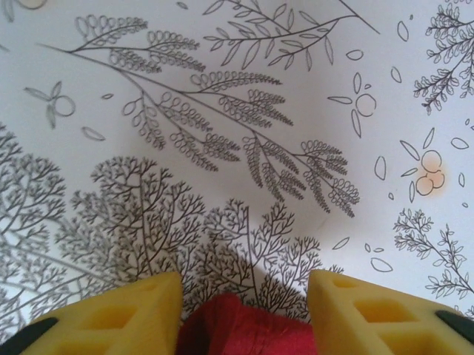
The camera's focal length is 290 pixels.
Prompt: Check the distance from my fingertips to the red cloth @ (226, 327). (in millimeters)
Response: 14 mm

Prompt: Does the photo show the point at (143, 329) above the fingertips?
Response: no

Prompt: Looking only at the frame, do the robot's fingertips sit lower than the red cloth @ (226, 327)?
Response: no

